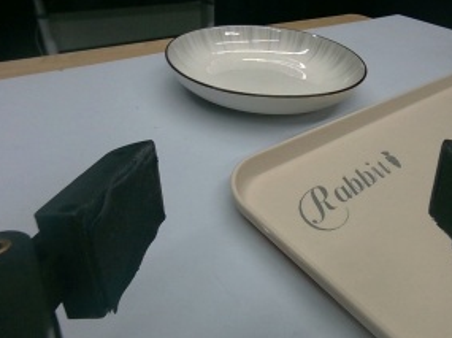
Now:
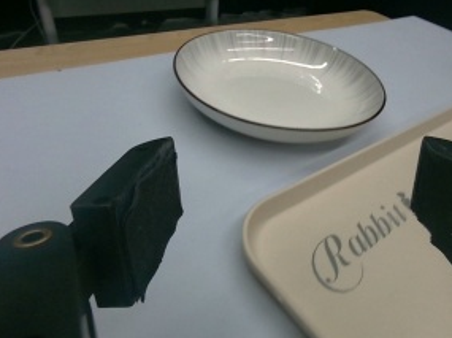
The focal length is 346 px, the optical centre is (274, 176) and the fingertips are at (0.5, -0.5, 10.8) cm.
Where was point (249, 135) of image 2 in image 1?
[239, 110]
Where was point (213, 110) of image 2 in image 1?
[203, 86]
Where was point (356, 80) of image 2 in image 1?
[340, 62]
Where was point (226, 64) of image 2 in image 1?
[215, 55]
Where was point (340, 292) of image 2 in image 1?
[326, 230]
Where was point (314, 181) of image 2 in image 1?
[299, 142]
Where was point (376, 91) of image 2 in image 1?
[358, 67]
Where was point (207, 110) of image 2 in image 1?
[198, 87]
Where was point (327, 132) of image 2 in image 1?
[311, 98]
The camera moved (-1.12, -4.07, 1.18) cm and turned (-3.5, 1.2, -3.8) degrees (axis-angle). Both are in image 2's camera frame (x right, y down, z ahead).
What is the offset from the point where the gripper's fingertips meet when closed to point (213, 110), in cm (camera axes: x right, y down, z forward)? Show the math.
In image 1: (203, 86)
Lens distortion: small
Corrected for the turn = (203, 86) rotated by (3.5, -1.2, 3.8) degrees = (201, 58)
Disparity in y = 58 − 110 = -52 px
Pixels from centre = 58 − 176 = -118 px
Depth = (focal length × move down − pixels from centre × move ahead) / disparity = (346 × (-4.07) − (-118) × 1.18) / (-52) = (-1408.22 − (-139.24)) / (-52) = -1268.98 / (-52) = 24.4 cm
Right of the camera = (x − centre x) × depth / focal length = (213 − 274) × 24.4 / 346 = -4.3 cm
Down from the camera = (y − centre y) × depth / focal length = (110 − 176) × 24.4 / 346 = -4.7 cm
From the fingertips = (right, down, depth) − fingertips = (-4.3, -4.7, 24.4) − (0.5, -0.5, 10.8) = (-4.8, -4.2, 13.6) cm
Is that point where the fingertips would close? no
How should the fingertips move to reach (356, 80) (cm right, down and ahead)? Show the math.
In image 1: (340, 62)
Lens distortion: small
Corrected for the turn = (340, 62) rotated by (3.5, -1.2, 3.8) degrees = (342, 43)
Disparity in y = 43 − 80 = -37 px
Pixels from centre = 43 − 176 = -133 px
Depth = (focal length × move down − pixels from centre × move ahead) / disparity = (346 × (-4.07) − (-133) × 1.18) / (-37) = (-1408.22 − (-156.94)) / (-37) = -1251.28 / (-37) = 33.8 cm
Right of the camera = (x − centre x) × depth / focal length = (356 − 274) × 33.8 / 346 = 8.0 cm
Down from the camera = (y − centre y) × depth / focal length = (80 − 176) × 33.8 / 346 = -9.4 cm
From the fingertips = (right, down, depth) − fingertips = (8.0, -9.4, 33.8) − (0.5, -0.5, 10.8) = (7.5, -8.9, 23.0) cm
Is that point where the fingertips would close? no
